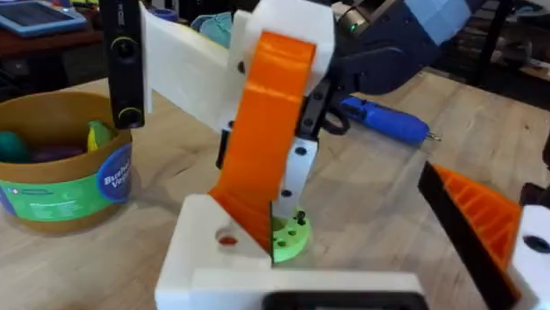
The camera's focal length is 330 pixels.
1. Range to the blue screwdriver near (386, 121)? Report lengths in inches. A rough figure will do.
21 in, roughly.
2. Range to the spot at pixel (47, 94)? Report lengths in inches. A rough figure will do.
13 in, roughly.
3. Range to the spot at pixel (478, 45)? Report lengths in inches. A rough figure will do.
55 in, roughly.
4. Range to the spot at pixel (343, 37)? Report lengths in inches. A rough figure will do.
10 in, roughly.
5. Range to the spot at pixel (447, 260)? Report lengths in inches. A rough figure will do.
14 in, roughly.
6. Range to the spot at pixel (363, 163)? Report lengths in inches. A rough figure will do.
19 in, roughly.
